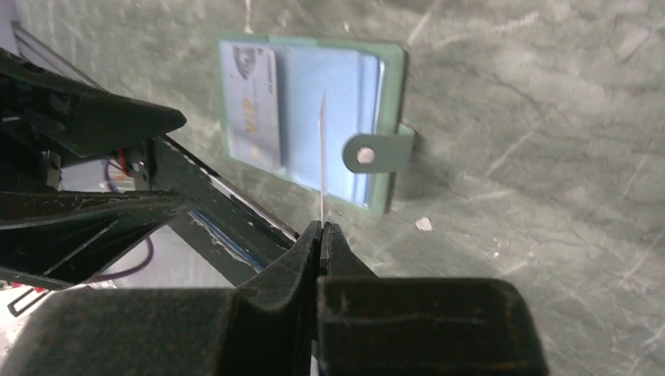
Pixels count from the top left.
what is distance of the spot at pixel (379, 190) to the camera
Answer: 21.5 centimetres
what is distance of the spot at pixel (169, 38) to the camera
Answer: 30.1 centimetres
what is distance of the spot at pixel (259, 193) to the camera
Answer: 29.8 centimetres
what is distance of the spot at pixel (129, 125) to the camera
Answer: 21.8 centimetres
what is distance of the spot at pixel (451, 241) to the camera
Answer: 20.2 centimetres
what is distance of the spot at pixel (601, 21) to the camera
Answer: 13.1 centimetres
